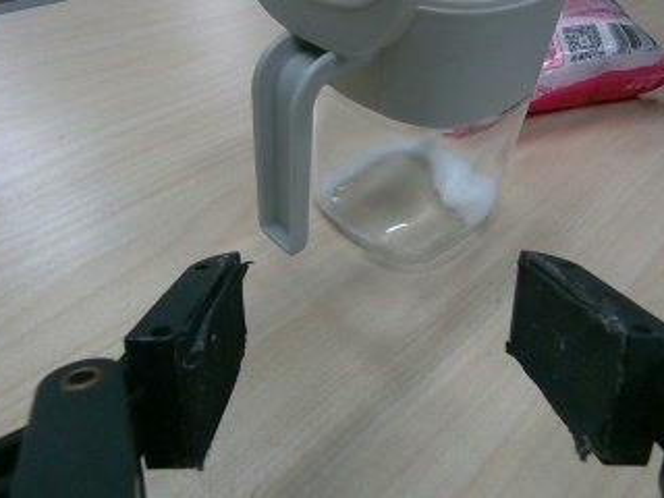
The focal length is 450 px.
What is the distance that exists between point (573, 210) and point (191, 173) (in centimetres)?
19.6

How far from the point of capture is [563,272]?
0.086m

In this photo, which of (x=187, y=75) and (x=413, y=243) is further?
(x=187, y=75)

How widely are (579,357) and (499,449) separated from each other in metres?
0.081

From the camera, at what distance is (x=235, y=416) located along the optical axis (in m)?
0.149

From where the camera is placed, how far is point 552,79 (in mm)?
251

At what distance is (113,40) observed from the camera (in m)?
0.350

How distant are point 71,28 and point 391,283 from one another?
13.78 inches

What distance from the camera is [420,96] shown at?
13.6 centimetres

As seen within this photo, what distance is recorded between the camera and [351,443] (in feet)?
0.469

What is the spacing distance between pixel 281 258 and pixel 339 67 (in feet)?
0.302

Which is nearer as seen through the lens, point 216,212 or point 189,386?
point 189,386

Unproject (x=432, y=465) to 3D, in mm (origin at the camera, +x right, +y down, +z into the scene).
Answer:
(31, 67, 139)

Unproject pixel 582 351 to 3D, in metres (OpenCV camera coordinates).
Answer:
(0.042, 0.017, 0.075)

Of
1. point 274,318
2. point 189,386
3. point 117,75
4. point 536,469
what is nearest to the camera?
point 189,386

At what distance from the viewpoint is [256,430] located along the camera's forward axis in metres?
0.145

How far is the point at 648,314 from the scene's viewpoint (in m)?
0.070

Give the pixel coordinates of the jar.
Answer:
(413, 187)
